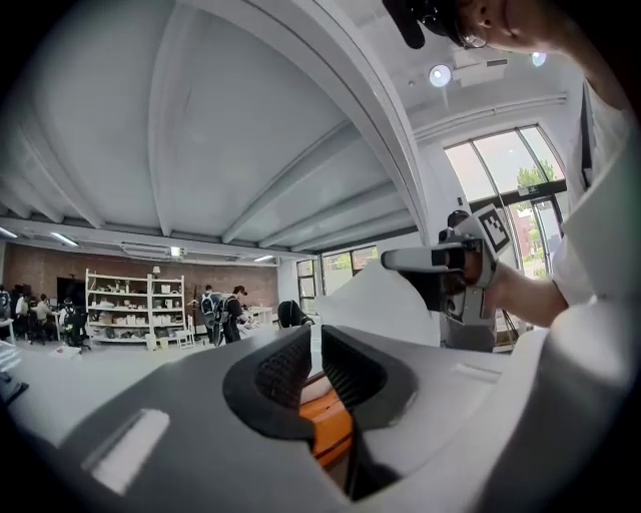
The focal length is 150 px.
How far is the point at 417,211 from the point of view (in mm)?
288

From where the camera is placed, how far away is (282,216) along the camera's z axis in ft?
1.31

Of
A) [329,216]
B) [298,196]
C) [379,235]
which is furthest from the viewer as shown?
[379,235]

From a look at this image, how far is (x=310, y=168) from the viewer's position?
0.20 meters

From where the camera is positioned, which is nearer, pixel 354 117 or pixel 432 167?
pixel 354 117

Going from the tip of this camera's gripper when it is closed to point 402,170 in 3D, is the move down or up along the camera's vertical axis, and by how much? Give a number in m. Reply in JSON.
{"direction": "up", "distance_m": 0.159}

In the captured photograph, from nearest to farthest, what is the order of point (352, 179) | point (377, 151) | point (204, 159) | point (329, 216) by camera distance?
point (377, 151) < point (204, 159) < point (352, 179) < point (329, 216)

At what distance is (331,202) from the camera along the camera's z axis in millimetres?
346

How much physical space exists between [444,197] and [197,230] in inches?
169.52

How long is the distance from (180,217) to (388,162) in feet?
1.56

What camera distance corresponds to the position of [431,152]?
2.91m

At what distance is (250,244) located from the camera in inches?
23.25

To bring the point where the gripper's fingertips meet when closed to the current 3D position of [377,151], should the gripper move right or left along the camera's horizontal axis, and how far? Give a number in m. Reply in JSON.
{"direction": "right", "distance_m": 0.052}

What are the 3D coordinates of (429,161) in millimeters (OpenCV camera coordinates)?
(2773, -2343, 2964)

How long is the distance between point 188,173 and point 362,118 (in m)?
0.26

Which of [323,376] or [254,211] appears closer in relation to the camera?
[323,376]

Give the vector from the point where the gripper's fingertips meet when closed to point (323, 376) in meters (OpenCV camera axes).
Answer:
(-0.002, 0.133, 0.084)

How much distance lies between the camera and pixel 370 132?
0.364 feet

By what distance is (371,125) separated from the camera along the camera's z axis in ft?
0.34

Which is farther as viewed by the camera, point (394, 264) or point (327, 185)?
point (327, 185)

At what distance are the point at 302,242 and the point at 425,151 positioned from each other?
4.48m

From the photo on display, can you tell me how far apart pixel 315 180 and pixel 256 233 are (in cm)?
33.9

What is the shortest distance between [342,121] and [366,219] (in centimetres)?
34.7

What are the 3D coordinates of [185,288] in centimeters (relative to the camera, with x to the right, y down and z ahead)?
(-360.7, 91.2, 325.6)

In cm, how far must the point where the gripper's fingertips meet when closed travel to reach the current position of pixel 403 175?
19.9

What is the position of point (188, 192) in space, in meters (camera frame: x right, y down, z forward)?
(-0.254, -0.120, 0.228)

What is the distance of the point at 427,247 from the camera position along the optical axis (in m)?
0.16
